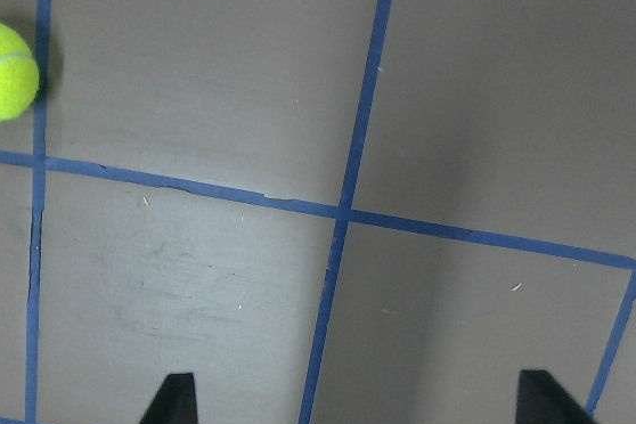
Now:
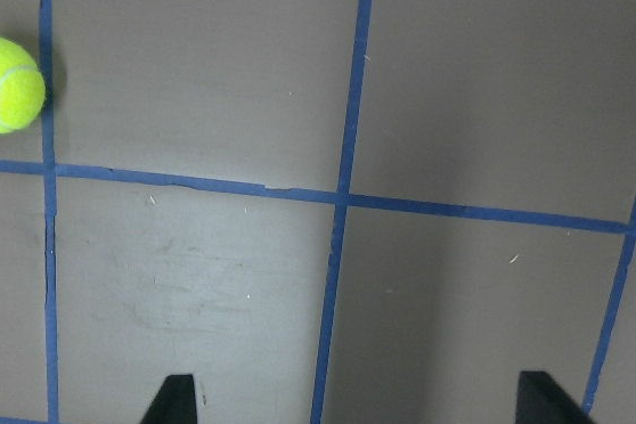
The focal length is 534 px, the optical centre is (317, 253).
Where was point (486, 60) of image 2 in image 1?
[503, 81]
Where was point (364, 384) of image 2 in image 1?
[353, 404]
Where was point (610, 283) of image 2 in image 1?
[612, 318]
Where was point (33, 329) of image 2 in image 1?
[13, 326]
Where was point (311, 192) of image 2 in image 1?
[312, 204]
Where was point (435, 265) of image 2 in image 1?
[435, 287]
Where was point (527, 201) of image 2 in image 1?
[534, 228]
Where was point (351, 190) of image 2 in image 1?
[353, 206]
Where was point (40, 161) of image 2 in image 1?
[30, 153]
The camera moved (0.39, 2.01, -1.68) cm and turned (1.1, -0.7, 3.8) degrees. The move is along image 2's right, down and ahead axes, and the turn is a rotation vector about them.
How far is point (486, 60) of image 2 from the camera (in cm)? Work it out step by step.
In image 1: (503, 81)
Lens distortion: small
Corrected for the turn = (503, 81) rotated by (-1.1, 0.7, -3.8) degrees = (498, 79)
Shift in y = 79 - 60 = 19 px
Pixels from centre = 79 - 253 = -174 px
Depth = (focal length * move down - pixels from centre * move ahead) / shift = (534 * 2.01 - (-174) * (-1.68)) / 19 = (1073.34 - 292.32) / 19 = 781.02 / 19 = 41.1 cm
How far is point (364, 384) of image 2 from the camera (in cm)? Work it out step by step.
In image 1: (353, 404)
Lens distortion: small
Corrected for the turn = (353, 404) rotated by (-1.1, 0.7, -3.8) degrees = (370, 412)
Shift in y = 412 - 384 = 28 px
Pixels from centre = 412 - 253 = 159 px
Depth = (focal length * move down - pixels from centre * move ahead) / shift = (534 * 2.01 - 159 * (-1.68)) / 28 = (1073.34 - (-267.12)) / 28 = 1340.46 / 28 = 47.9 cm
